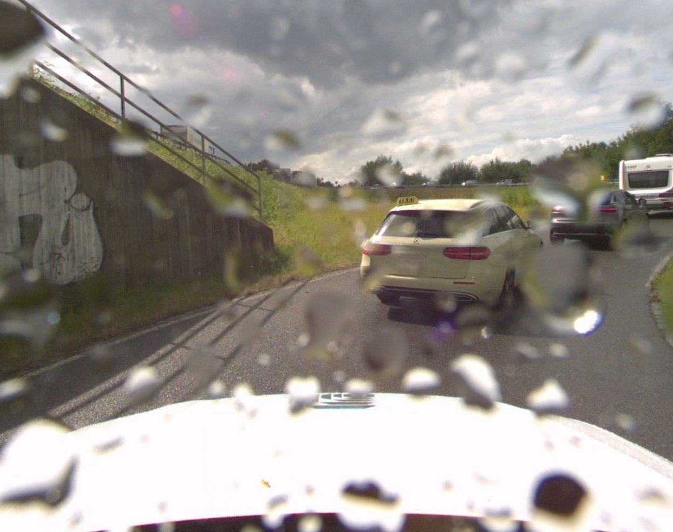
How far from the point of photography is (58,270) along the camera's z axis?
26.1 ft

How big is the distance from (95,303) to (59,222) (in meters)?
1.39

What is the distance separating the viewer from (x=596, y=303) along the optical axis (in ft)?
24.1

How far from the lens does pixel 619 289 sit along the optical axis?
27.5ft

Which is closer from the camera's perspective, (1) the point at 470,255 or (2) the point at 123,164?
(1) the point at 470,255

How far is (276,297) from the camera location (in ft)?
26.7

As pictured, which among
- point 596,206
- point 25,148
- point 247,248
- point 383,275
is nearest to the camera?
point 383,275

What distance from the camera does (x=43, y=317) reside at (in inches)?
278

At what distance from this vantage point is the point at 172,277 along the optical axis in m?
9.67

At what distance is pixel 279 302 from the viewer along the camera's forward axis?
773cm

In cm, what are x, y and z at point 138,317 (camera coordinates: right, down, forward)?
(-245, 60, 656)

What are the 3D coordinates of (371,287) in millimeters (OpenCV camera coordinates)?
(424, 232, 6736)

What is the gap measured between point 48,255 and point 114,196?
63.5 inches

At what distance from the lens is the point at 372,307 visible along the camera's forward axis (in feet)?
22.7

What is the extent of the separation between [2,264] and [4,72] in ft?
8.70

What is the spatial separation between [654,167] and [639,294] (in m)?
17.1

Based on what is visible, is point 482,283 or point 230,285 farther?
point 230,285

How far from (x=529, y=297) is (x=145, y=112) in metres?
7.56

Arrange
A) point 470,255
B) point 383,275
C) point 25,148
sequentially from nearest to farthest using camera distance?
point 470,255 < point 383,275 < point 25,148

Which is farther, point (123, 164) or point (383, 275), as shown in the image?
point (123, 164)

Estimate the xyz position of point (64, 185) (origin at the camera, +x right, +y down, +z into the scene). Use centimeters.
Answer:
(-426, -125, 799)

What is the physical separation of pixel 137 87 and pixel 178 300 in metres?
4.51

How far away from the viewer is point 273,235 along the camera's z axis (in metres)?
13.1
